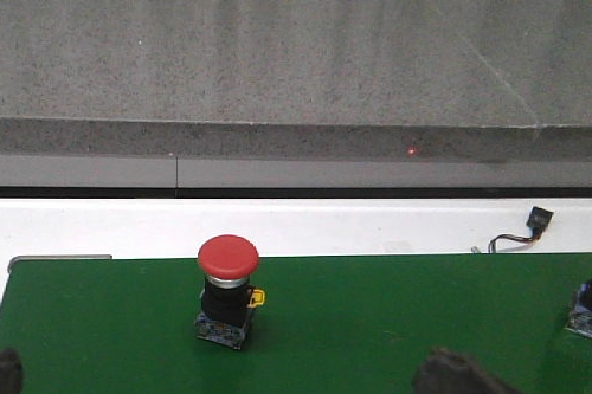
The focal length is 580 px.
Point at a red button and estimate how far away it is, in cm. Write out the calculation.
Pixel: (227, 257)
Edges: (198, 257), (258, 257)
Apparent size = 258 - 198 = 60 px
Real size ≈ 3.8 cm
Distance = focal length × real size / apparent size = 580 × 3.8 / 60 = 36.7 cm
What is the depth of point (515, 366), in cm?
40.2
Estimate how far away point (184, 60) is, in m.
0.681
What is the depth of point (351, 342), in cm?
41.0
